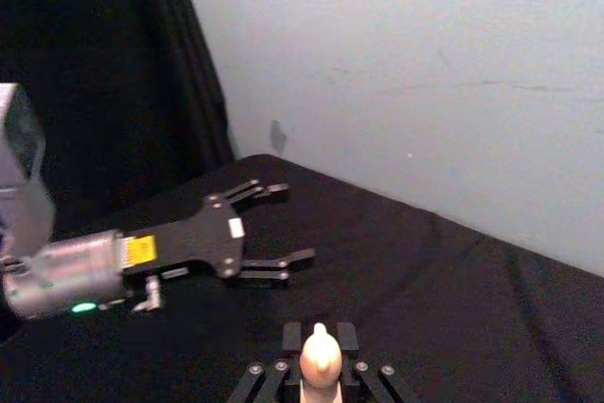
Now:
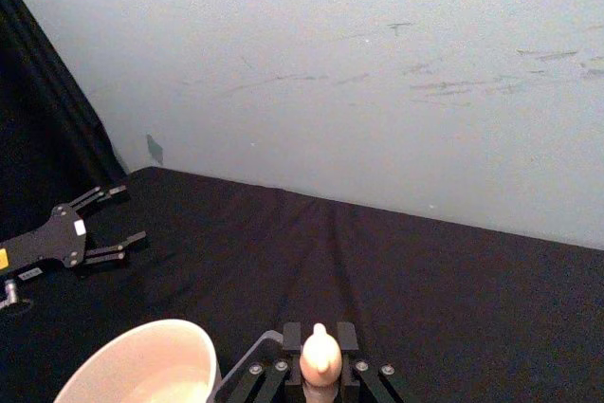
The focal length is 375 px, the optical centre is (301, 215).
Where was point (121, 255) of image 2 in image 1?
[283, 275]
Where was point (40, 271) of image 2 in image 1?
[184, 272]
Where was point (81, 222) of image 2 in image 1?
[237, 221]
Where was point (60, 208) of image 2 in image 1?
[213, 197]
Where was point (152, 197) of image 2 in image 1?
hidden
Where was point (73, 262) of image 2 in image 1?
[228, 271]
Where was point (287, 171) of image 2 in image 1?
[449, 193]
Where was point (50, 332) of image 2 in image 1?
[164, 328]
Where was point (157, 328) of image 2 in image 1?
hidden
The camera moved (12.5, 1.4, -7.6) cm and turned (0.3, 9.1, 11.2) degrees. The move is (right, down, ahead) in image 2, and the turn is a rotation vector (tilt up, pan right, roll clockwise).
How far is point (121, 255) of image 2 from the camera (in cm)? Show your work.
Same point in image 1: (283, 275)
Lens distortion: small
Without the rotation = (283, 275) rotated by (-0.3, -9.1, -11.2) degrees = (235, 286)
Disparity in x = 235 − 121 = 114 px
Pixels from centre = 235 − 301 = -66 px
Depth = (focal length × move right − pixels from centre × move ahead) ÷ disparity = (375 × 12.5 − (-66) × (-7.6)) ÷ 114 = (4687.5 − 501.6) ÷ 114 = 4185.9 ÷ 114 = 36.7 cm
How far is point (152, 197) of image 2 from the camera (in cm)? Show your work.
Same point in image 1: hidden, so can't triangulate
Depth ≈ 72.6 cm
